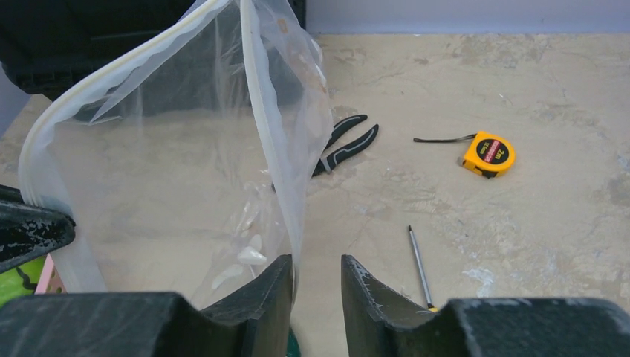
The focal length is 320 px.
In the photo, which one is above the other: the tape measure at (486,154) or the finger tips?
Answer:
In the photo, the tape measure at (486,154) is above the finger tips.
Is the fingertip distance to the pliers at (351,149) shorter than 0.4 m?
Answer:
yes
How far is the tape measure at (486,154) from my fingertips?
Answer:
Something like 0.353 m.
